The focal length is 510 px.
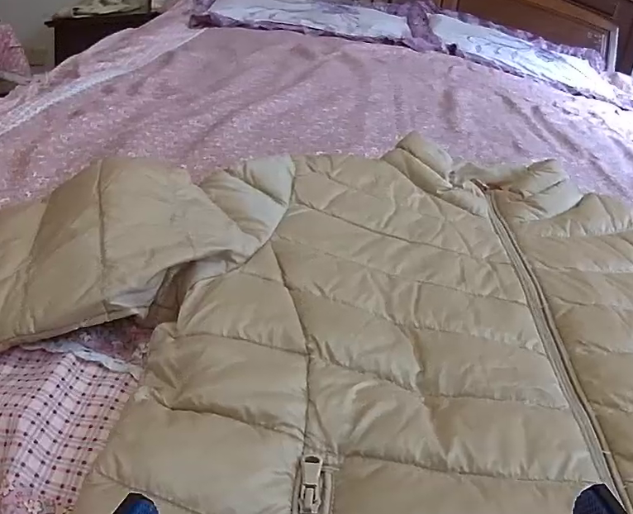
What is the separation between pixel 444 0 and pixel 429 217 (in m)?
1.746

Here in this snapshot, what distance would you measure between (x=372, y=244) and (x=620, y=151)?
0.749 m

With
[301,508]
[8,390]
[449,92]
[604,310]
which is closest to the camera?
[301,508]

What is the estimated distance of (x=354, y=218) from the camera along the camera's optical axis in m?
0.356

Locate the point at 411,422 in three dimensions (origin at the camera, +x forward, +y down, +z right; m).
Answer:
(0.200, 0.068, 0.039)

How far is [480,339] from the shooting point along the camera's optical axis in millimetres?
256

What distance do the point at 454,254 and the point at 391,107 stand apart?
44.7cm

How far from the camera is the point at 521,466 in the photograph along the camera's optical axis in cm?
18.0

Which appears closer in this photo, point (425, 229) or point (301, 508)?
point (301, 508)

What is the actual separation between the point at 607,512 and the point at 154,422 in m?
0.167

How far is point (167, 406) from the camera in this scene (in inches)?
7.94

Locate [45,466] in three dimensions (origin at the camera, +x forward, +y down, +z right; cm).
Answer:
(17.2, 7.9, -11.4)

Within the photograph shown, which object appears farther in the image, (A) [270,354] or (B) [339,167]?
(B) [339,167]

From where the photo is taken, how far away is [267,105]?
64.8 cm

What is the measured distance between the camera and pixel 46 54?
180.1cm

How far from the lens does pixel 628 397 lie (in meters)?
0.225

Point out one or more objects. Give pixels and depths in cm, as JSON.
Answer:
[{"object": "bed", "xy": [292, 87], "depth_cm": 76.3}, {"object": "pocket zipper", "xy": [312, 483], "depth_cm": 17.6}, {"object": "beige quilted puffer jacket", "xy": [416, 343], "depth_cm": 24.7}]

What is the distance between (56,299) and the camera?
0.232 metres
